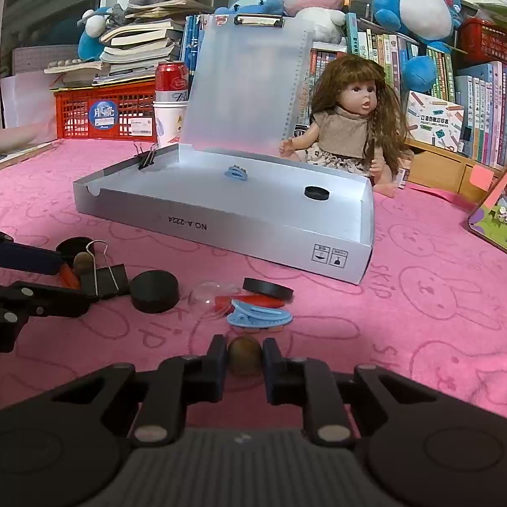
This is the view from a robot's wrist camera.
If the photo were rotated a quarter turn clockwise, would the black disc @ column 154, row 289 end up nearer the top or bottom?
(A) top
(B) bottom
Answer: (A)
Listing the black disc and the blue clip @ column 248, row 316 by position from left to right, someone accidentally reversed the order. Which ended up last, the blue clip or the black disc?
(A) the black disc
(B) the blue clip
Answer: (A)
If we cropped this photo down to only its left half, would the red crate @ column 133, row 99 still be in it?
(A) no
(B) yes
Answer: (B)
